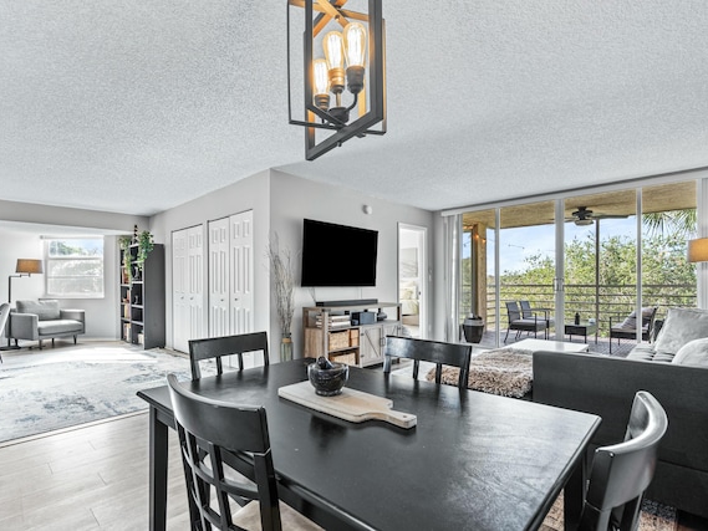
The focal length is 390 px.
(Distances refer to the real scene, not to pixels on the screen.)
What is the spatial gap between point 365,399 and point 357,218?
455cm

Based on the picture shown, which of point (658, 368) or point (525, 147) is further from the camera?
point (525, 147)

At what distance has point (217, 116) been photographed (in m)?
3.09

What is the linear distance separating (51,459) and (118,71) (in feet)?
8.40

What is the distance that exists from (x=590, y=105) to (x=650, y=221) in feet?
10.1

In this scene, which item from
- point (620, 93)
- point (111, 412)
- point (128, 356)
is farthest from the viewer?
point (128, 356)

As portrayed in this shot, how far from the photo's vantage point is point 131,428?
123 inches

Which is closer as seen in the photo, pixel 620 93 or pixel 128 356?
pixel 620 93

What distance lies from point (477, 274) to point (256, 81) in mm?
5443

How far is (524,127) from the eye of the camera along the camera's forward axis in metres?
3.41

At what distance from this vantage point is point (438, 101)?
2893 millimetres

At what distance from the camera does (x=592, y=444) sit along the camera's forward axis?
2.24 m

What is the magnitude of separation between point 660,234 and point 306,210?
14.8 feet

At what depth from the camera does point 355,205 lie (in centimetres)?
577

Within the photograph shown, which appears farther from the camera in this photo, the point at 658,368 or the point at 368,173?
the point at 368,173

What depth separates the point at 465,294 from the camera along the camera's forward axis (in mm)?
7002

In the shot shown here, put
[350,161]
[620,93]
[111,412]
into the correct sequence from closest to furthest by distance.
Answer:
1. [620,93]
2. [111,412]
3. [350,161]

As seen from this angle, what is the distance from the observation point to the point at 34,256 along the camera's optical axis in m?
7.54

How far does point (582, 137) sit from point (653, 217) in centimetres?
241

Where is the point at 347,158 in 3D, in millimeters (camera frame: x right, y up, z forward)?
(-70, 1158, 4269)

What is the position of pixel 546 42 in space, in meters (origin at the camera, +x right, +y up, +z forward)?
(1.06, 1.22, 2.20)

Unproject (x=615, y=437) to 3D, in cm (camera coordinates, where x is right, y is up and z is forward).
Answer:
(140, -92, 216)

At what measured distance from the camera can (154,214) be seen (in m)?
7.37
